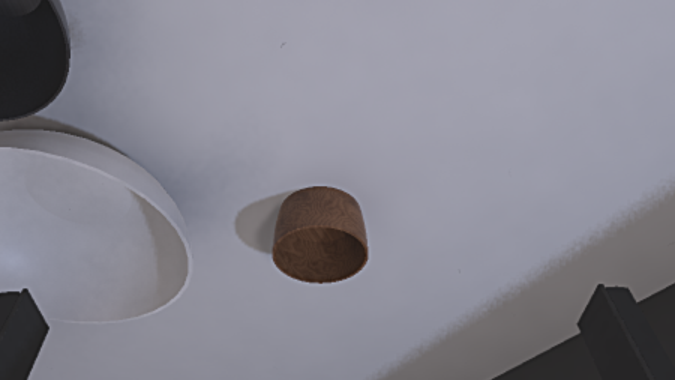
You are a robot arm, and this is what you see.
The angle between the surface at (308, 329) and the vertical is 90°.
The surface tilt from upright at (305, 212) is 2°.
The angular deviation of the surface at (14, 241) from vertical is 47°.
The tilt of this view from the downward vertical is 47°.
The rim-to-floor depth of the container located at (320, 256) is 38 millimeters.
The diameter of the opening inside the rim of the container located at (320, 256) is 69 millimeters.
